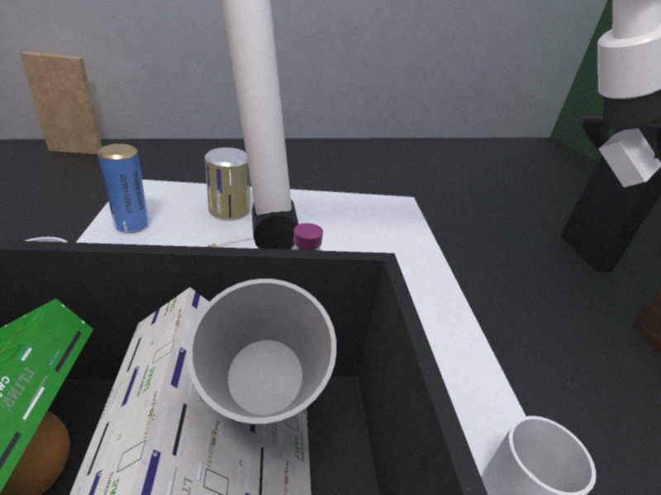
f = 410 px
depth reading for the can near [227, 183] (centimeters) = 67.9
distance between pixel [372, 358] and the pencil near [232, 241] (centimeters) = 34.8
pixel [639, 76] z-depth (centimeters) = 44.6
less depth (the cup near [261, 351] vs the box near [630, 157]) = cup
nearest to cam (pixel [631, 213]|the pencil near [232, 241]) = pencil near [232, 241]
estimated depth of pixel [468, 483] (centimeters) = 21.6
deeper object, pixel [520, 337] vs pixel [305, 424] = pixel [520, 337]
